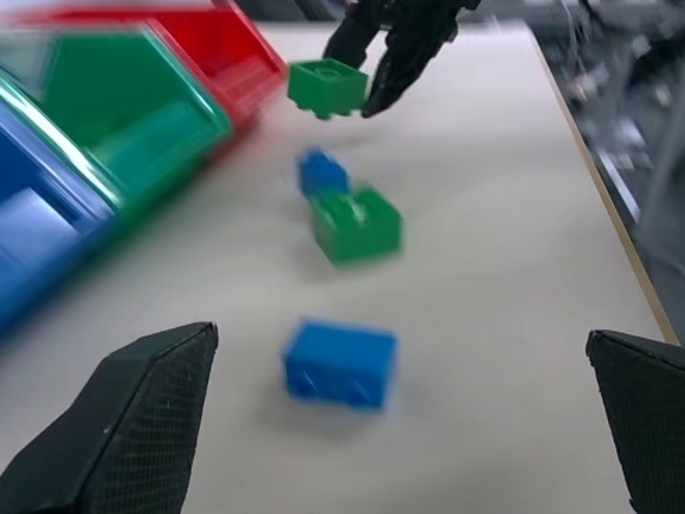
Operator: Hey, quick one: is the green block at pixel (329,88) or the blue block at pixel (334,363) the smaller object in real life?
Robot: blue block
Operator: The green block at pixel (329,88) stays put; to reach it, must the blue block at pixel (334,363) move farther from the camera or closer to it?
Robot: farther
Operator: How does the green block at pixel (329,88) compare with the blue bin at pixel (9,217) in distance from the camera? Answer farther or closer.
Robot: farther
Operator: quick one: does the green block at pixel (329,88) move right or left to get to the blue bin at pixel (9,217)?
Robot: left
Operator: In the picture, is the blue block at pixel (334,363) further left or further right than the blue bin at pixel (9,217)?
Robot: right
Operator: If the blue block at pixel (334,363) were slid to the blue bin at pixel (9,217), which way would it move in the image, down or up?
Robot: up
Operator: For reaching the blue block at pixel (334,363), does the green block at pixel (329,88) go up or down in the picture?
Robot: down
